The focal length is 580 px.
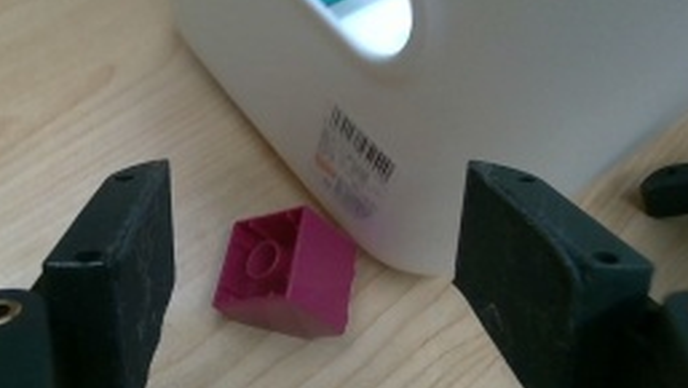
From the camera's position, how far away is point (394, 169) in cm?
15.7

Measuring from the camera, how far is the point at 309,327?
0.182m

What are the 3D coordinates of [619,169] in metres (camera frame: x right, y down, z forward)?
(0.114, -0.011, 0.263)

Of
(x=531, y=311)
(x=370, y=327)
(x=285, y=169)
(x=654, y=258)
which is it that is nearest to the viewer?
(x=531, y=311)

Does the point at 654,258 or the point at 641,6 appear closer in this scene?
the point at 641,6

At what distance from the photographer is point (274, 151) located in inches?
8.85

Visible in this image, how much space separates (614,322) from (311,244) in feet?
0.370

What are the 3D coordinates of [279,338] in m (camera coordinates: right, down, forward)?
(-0.022, 0.047, 0.190)

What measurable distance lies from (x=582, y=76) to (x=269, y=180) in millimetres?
130

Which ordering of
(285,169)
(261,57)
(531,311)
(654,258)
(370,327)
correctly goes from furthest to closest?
(654,258) → (285,169) → (370,327) → (261,57) → (531,311)

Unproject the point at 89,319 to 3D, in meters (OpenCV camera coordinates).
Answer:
(-0.031, 0.015, 0.067)

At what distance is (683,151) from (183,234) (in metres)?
0.220

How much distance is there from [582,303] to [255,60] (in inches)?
5.36

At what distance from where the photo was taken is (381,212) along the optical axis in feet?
0.572

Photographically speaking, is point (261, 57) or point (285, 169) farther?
point (285, 169)

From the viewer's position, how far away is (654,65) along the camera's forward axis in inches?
4.16

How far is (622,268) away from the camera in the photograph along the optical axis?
2.84 inches

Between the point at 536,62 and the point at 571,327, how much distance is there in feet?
0.176

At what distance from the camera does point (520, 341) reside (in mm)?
85

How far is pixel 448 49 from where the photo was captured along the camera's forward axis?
12.0cm

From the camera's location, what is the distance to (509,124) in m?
0.125

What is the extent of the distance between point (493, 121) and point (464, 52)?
0.056 ft

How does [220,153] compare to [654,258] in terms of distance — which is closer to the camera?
[220,153]
